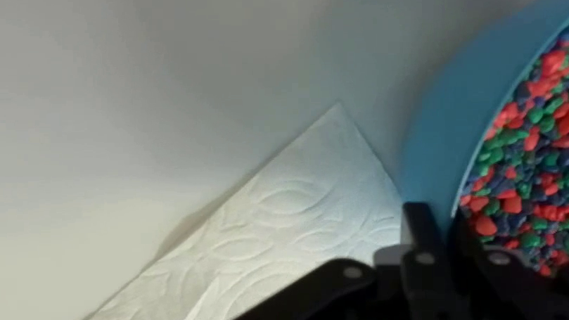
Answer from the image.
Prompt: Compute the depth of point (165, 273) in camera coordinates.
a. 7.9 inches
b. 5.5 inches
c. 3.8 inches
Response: a

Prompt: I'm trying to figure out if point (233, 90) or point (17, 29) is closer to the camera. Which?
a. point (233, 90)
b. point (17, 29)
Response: b

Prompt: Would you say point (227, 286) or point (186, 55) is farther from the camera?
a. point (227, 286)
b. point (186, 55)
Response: a

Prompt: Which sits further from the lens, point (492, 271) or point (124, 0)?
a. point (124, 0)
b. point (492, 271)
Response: a

